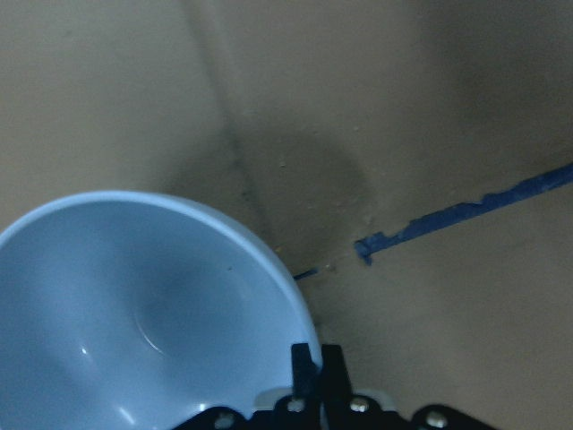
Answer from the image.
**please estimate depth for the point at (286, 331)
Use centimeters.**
Looks like 18cm.

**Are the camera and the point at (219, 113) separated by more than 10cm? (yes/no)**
Yes.

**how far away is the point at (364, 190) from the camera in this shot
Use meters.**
It's roughly 0.23m from the lens.

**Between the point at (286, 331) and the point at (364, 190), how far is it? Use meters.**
Around 0.09m, point to point.

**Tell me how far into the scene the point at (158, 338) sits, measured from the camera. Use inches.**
Around 8in.

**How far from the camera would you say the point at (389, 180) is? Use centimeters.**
23cm from the camera.

